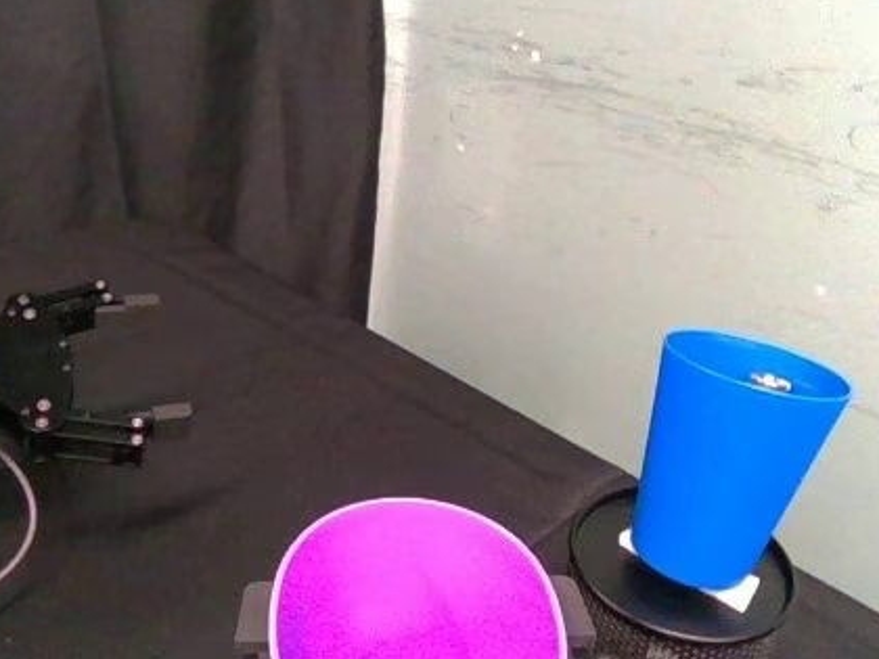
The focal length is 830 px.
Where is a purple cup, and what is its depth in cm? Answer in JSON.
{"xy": [417, 620], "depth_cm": 16.9}
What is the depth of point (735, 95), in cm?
68.8
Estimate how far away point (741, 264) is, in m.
0.727
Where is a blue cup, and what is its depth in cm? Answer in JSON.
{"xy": [748, 411], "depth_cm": 26.5}
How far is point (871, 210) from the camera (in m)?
0.637
